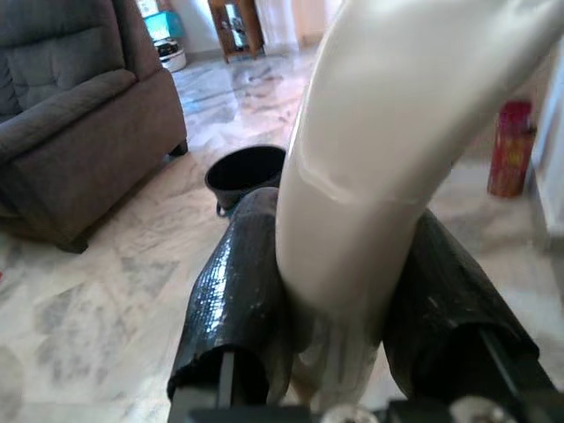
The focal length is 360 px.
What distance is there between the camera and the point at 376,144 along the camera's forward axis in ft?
0.282

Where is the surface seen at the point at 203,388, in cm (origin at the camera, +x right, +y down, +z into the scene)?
(-1.9, 4.4, 8.7)

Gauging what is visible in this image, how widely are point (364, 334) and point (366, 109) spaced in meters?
0.051

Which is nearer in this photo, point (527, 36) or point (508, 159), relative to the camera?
point (527, 36)

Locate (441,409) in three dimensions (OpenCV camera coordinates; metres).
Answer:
(0.033, 0.041, 0.073)

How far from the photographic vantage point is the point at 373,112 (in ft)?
0.277

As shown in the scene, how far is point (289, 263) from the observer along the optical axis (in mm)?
67

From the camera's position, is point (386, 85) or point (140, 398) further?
point (140, 398)

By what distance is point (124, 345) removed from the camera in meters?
1.068

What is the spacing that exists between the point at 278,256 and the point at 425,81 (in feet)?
0.163

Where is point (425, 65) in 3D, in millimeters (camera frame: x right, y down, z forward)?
(31, -30, 77)

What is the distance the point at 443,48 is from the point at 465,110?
0.57 inches

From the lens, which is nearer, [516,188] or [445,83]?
[445,83]

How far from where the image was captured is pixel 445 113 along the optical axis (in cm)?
7.9

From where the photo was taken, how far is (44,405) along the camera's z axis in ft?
3.211

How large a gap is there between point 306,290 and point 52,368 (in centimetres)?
130.4

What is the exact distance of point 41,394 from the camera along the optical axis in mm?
1008

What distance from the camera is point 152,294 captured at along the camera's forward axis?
1.204 metres

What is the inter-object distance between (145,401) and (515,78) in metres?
1.072

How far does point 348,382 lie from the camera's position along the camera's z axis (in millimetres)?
79

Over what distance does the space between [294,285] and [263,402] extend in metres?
0.039
